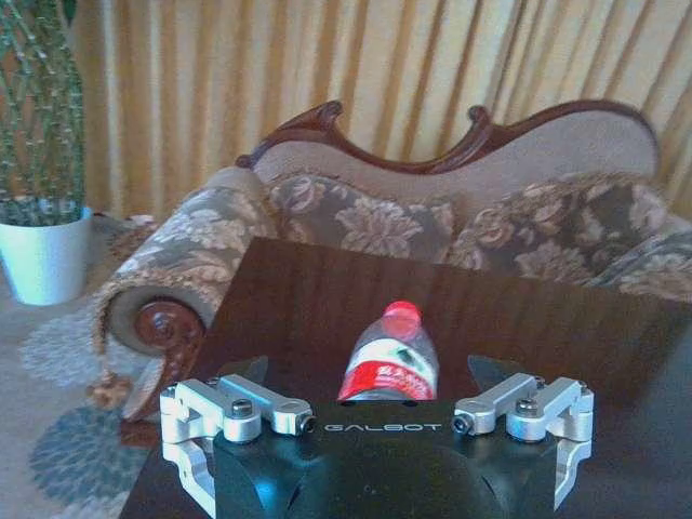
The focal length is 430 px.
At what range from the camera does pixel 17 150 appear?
1574 millimetres

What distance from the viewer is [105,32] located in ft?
6.193

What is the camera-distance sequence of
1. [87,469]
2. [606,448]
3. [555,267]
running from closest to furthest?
[606,448]
[87,469]
[555,267]

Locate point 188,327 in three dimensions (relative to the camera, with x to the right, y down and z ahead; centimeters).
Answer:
(-34.7, 13.6, 92.8)

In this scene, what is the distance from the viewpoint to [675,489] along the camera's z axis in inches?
12.17

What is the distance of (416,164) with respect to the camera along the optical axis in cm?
173.0

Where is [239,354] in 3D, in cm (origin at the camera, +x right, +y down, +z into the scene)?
(-9.1, 7.5, 35.9)

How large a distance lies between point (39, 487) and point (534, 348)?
3.994 feet

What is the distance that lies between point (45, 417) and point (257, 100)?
157.1cm

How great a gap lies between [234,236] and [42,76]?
96.5 centimetres

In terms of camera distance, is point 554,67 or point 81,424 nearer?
point 81,424

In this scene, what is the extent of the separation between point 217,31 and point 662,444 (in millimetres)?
2174

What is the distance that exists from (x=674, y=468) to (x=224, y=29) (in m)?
2.182

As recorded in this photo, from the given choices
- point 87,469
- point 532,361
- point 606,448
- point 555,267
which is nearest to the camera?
point 606,448

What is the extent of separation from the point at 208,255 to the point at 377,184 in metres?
0.861

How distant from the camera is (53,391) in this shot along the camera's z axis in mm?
1289

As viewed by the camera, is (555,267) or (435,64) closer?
(555,267)

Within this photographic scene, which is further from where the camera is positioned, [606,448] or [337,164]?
[337,164]

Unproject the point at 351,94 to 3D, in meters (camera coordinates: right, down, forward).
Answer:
(0.021, -0.832, 2.073)

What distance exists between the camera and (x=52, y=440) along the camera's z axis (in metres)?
1.151

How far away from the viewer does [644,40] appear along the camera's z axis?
2035 millimetres

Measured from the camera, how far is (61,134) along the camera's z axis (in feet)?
5.046

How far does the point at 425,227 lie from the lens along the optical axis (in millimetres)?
1543
